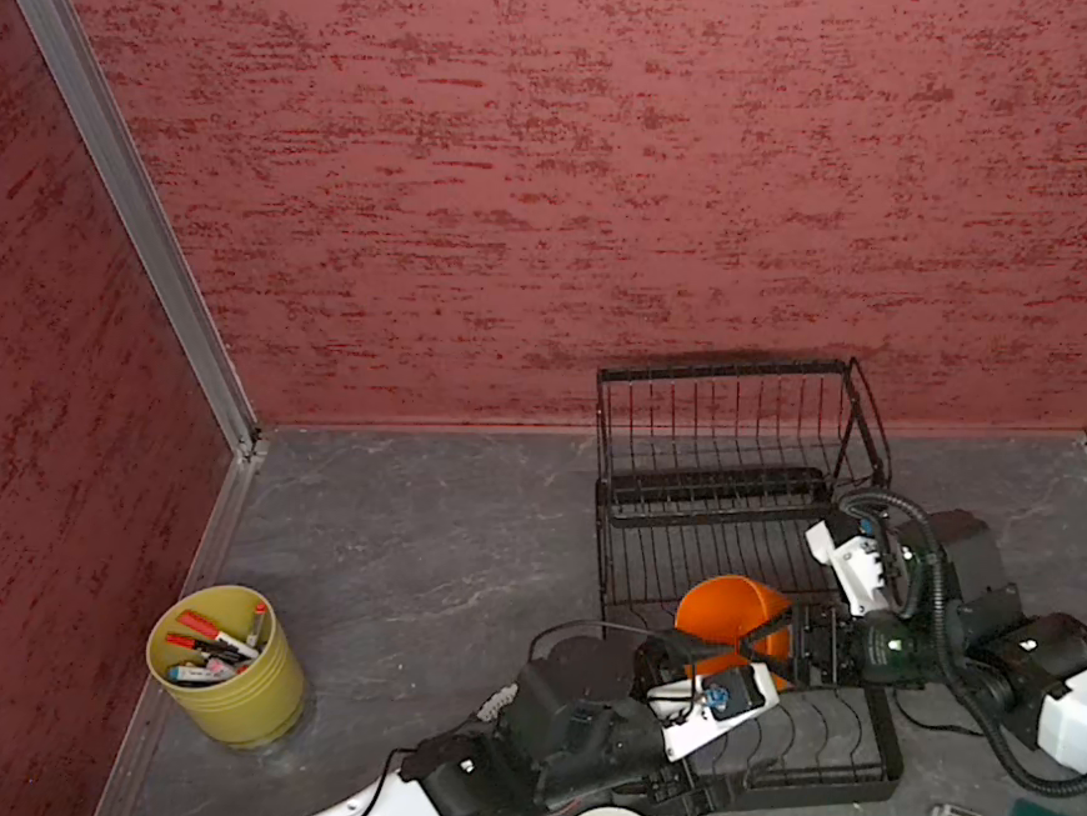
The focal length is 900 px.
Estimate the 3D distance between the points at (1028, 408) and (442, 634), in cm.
84.0
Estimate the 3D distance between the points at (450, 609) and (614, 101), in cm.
57.9
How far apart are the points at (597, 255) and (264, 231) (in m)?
0.385
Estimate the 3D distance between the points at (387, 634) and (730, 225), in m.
0.606
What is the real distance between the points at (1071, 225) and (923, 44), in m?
0.294
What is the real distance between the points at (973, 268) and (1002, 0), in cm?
29.8
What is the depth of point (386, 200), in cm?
100.3
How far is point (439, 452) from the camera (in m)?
1.216
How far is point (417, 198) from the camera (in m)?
1.000
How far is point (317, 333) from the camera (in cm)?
115.0
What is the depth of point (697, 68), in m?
0.885
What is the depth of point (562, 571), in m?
1.091
